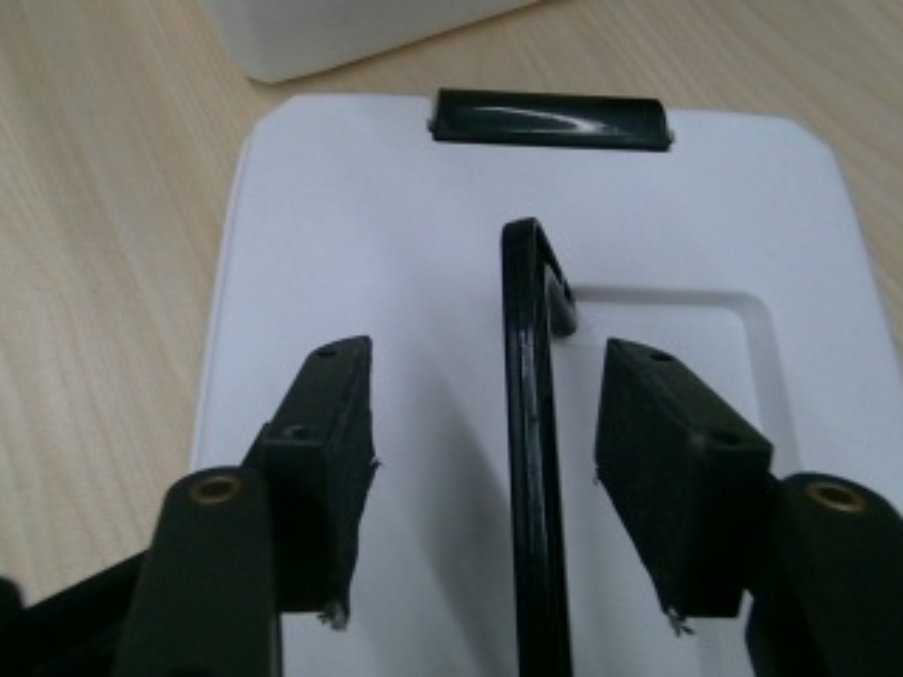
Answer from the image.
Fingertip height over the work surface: 62 mm
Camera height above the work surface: 169 mm
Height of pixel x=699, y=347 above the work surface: 23 mm
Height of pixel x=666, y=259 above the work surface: 28 mm
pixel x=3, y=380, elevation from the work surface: 0 mm
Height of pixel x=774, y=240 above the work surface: 28 mm
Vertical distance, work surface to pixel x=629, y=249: 28 mm
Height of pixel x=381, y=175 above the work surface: 28 mm
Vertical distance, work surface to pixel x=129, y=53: 0 mm
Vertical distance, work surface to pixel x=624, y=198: 28 mm
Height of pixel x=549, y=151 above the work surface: 28 mm
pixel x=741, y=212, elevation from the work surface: 28 mm
